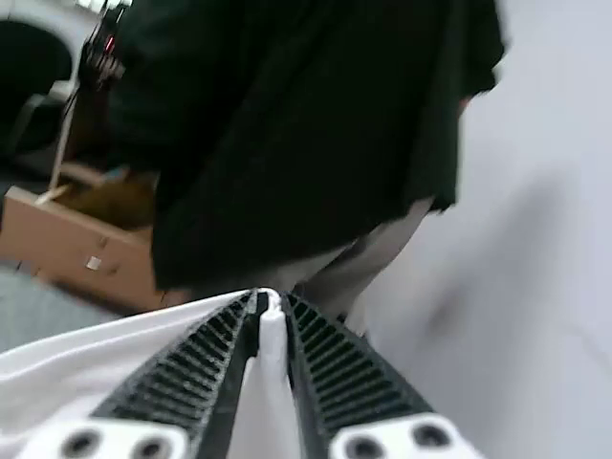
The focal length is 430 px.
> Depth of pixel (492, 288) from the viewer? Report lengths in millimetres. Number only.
619
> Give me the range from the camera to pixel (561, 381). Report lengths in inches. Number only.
18.1
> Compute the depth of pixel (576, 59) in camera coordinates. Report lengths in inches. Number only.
23.9
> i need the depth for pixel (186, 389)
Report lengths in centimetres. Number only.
8.7
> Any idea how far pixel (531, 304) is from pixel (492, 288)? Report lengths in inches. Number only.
3.1
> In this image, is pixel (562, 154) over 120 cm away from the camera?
no
